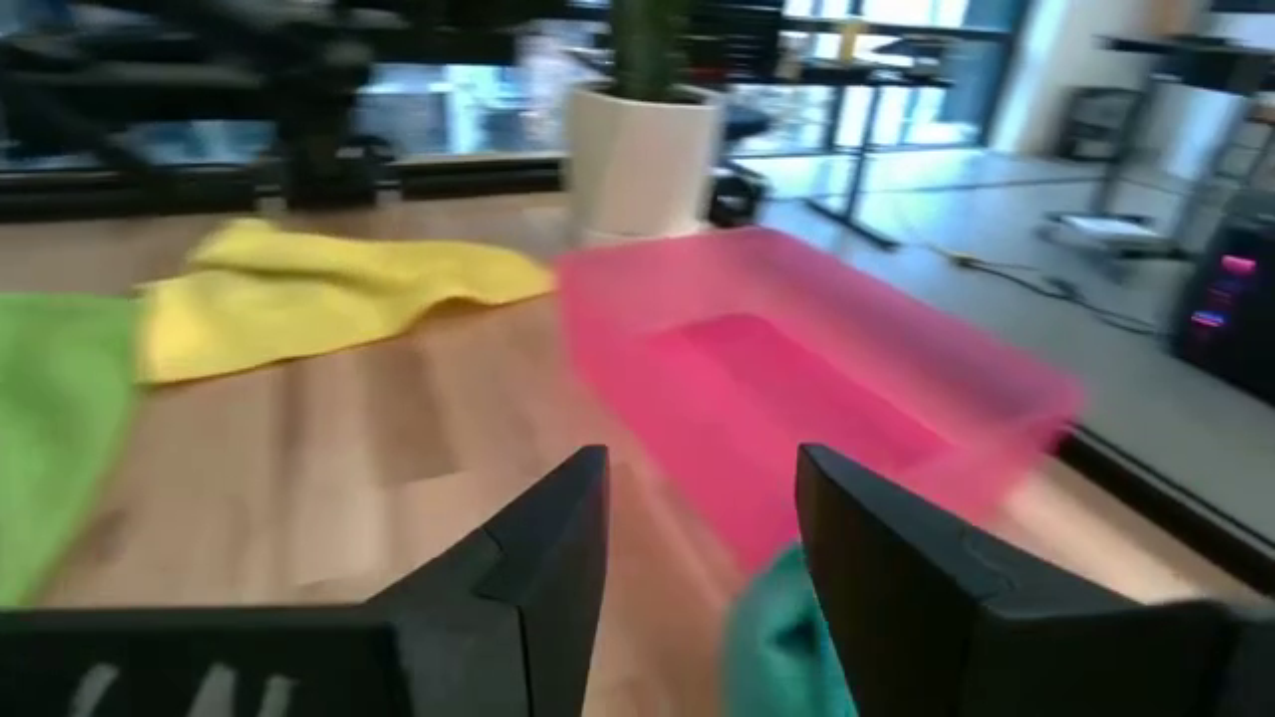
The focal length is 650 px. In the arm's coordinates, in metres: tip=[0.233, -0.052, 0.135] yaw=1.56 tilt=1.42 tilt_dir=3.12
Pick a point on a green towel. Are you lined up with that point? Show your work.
Green towel: pixel (68, 355)
Going straight down, the gripper lands: below the picture
Offset right in the picture ≈ -0.326 m
Offset up in the picture ≈ 0.228 m
Picture right, in the arm's axes = (cos(yaw), sin(yaw)) = (cos(1.56), sin(1.56)) = (0.011, 1.000)
Picture up, in the arm's axes = (-sin(yaw), cos(yaw)) = (-1.000, 0.011)
Move = offset right × picture right + offset up × picture up = -0.326 × (0.011, 1.000) + 0.228 × (-1.000, 0.011) = (-0.232, -0.323) m
Target = tip + move = (0.233, -0.052) + (-0.232, -0.323) = (0.001, -0.375) m
Distance to move = √((-0.232)² + (-0.323)²) = 0.398 m
Lined up (within 0.02 m)? 0.398 ≥ 0.02, so no
